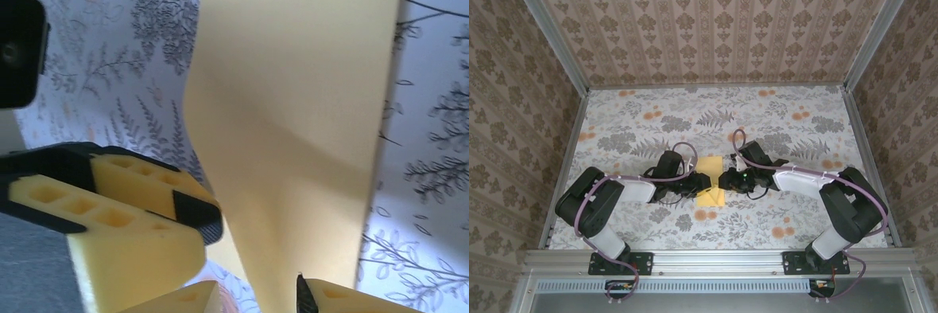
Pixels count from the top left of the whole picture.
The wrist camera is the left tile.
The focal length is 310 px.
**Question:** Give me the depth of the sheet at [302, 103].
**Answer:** 125 mm

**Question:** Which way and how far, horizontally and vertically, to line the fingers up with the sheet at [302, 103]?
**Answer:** 18 mm to the right; 45 mm up

